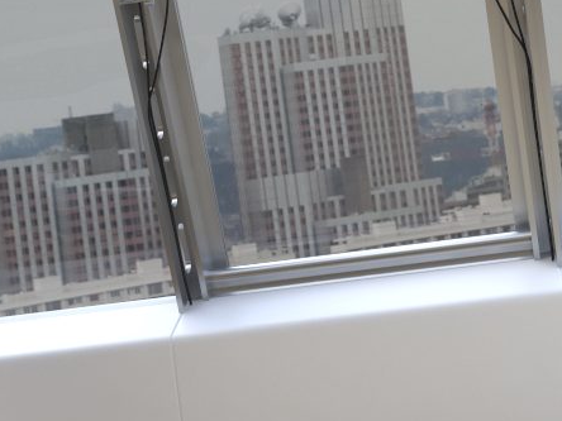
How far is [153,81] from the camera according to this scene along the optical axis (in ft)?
14.5

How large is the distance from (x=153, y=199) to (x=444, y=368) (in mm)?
1458

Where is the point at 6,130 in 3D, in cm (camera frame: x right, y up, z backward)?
(-116, 34, -487)

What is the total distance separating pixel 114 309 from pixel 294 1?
152 centimetres

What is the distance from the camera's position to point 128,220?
4.93 meters

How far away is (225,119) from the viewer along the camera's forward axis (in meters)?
4.72

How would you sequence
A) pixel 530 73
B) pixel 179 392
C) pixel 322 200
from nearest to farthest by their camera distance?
pixel 530 73, pixel 179 392, pixel 322 200

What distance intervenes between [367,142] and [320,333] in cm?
83

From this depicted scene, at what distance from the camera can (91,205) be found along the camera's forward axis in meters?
4.93

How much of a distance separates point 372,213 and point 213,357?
0.91 metres

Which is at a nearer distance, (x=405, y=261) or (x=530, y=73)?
(x=530, y=73)

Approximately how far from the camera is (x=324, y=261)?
4.69 meters

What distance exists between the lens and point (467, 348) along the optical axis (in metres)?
4.28

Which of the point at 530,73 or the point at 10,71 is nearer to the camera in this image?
the point at 530,73

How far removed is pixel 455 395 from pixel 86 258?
68.5 inches

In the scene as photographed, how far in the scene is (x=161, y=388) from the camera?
450 centimetres

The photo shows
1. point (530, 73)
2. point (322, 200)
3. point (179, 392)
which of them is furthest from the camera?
point (322, 200)

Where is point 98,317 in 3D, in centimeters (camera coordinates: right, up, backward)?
(-76, -44, -480)

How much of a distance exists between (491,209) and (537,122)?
447mm

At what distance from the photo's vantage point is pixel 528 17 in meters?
4.09

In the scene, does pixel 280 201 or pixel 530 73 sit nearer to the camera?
pixel 530 73

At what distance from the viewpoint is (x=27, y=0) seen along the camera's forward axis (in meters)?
4.66

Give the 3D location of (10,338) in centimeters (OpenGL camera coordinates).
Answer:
(-111, -52, -477)
